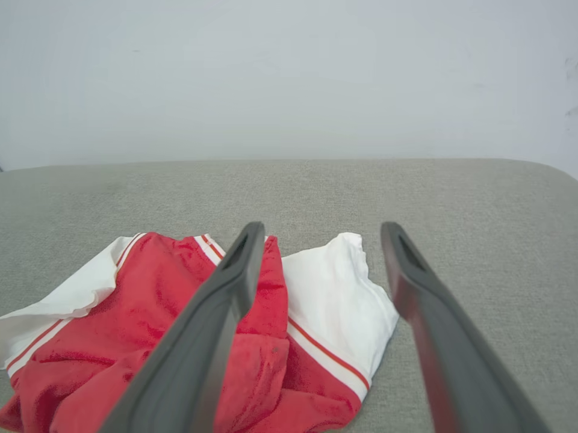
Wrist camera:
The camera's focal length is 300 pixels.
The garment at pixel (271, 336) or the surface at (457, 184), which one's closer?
The garment at pixel (271, 336).
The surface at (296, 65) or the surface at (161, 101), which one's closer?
The surface at (296, 65).
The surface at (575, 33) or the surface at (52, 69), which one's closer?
The surface at (575, 33).
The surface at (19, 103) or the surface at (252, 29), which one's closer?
The surface at (252, 29).
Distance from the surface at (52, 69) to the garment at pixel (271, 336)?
744 mm.
